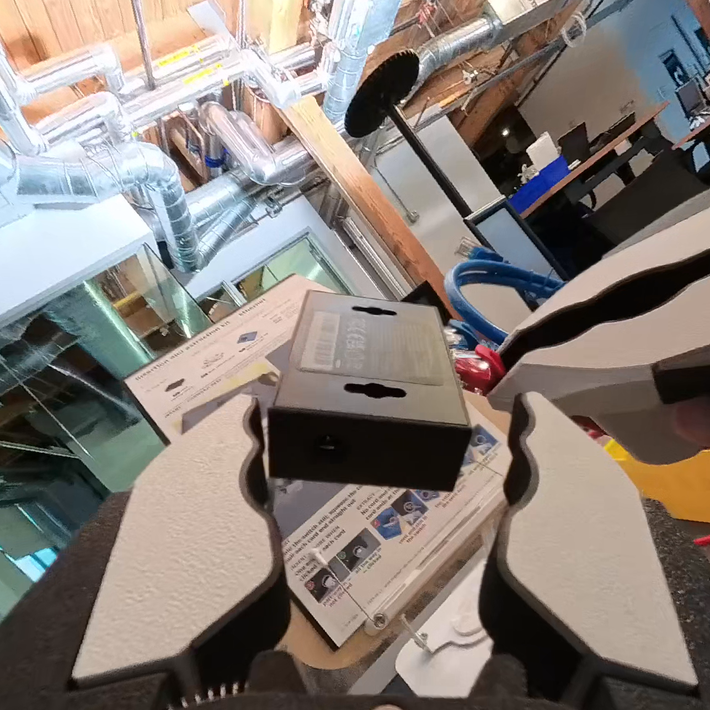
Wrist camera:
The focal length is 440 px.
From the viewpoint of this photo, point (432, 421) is 112mm away.
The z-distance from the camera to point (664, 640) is 54mm.
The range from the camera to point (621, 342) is 123mm.
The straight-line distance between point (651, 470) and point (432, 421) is 414mm.
